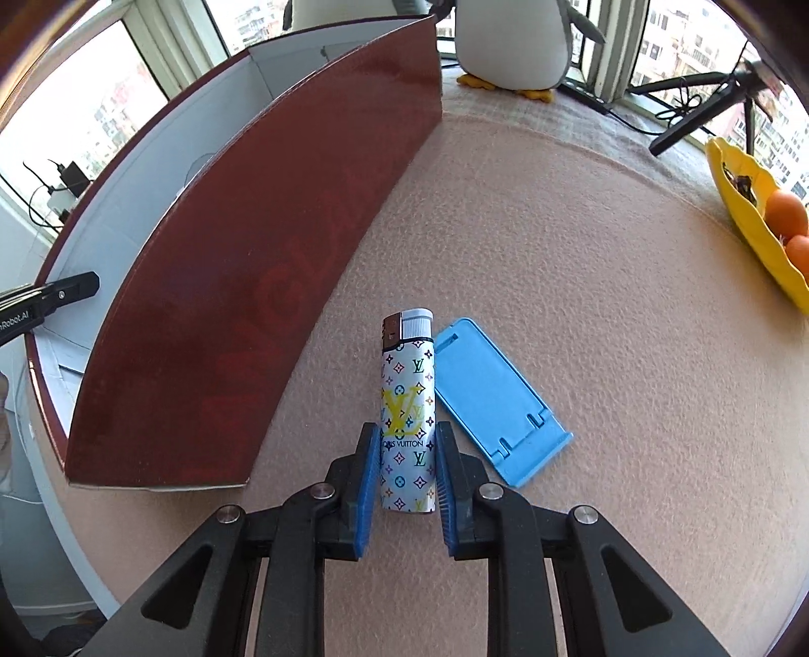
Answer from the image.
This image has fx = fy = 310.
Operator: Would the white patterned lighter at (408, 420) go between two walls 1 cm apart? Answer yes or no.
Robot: No.
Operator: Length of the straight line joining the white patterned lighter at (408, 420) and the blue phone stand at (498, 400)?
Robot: Approx. 4.5 cm.
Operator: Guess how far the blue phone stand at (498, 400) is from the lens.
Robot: Approx. 13.5 cm.
